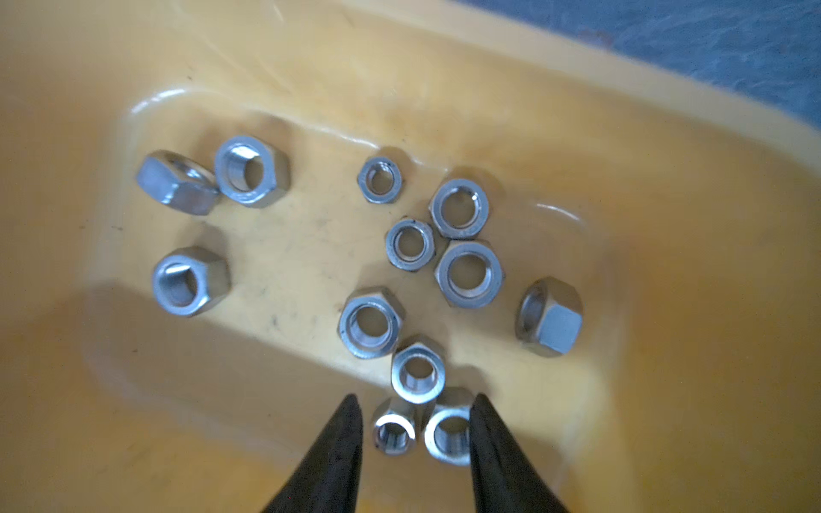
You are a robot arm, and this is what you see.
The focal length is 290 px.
1. Report the distance the small silver hexagonal metal nut at (391, 424) lies ahead of the fingertips along the gripper's heading. Report lengths in centimeters. Format: JSON
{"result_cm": 1.4}
2. what's the forward distance to the hex nut at (172, 178) from the fingertips along the gripper's pointing direction
Report lengths in centimeters. Format: JSON
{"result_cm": 3.5}
3. Does the hex nut at (172, 178) lie on the left-hand or right-hand side of the gripper? Format: JSON
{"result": "left"}
4. Q: in the tool frame, how should the end effector translate to align with the small silver hexagonal metal nut at (391, 424)? Report lengths in centimeters. Format: JSON Positive means right and up.
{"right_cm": -0.9, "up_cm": -2.6}
